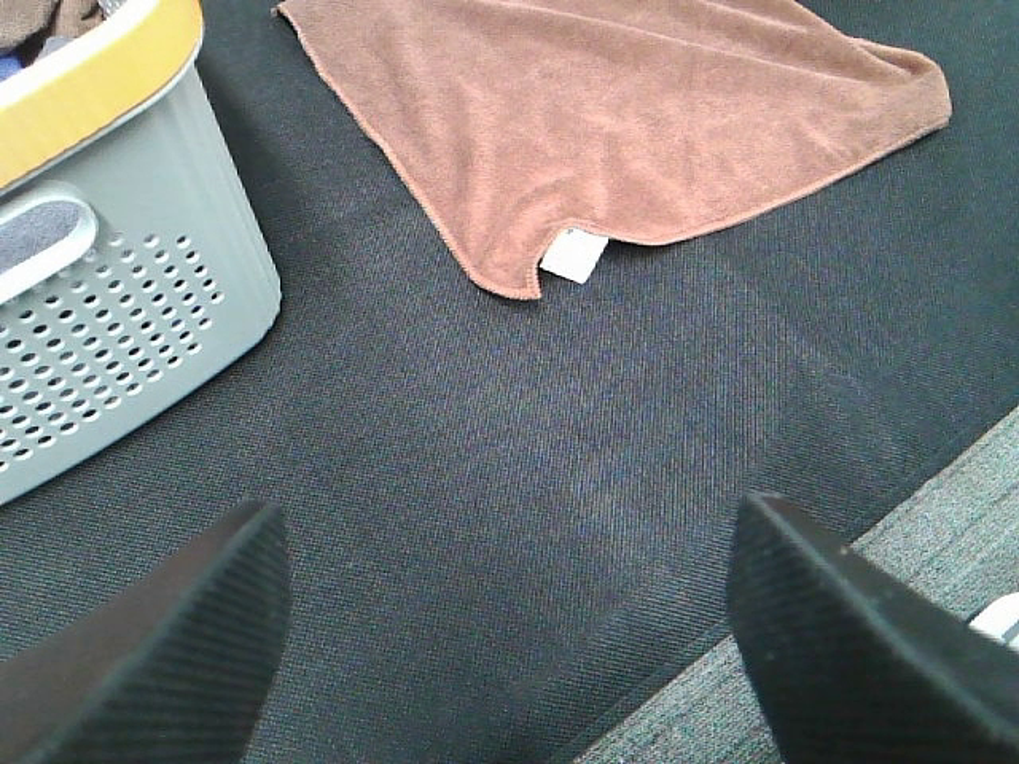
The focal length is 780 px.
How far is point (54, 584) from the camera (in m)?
0.34
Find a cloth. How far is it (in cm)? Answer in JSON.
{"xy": [656, 120], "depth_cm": 48.2}
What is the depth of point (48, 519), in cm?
36.0
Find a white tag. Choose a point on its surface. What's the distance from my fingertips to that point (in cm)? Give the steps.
Where the fingertips would meet: pixel (506, 553), depth: about 12.1 cm
White tag: pixel (575, 250), depth: about 42.5 cm
Forward = object depth - fingertip depth = 42.5 - 12.1 = 30.4 cm
Right of the fingertips: about 3.7 cm
Down from the fingertips: about -8.4 cm
Straight-line distance = sqrt(forward^2 + right^2 + down^2) = sqrt(30.4^2 + 3.7^2 + (-8.4)^2) = 31.8 cm
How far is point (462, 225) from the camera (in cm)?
44.2
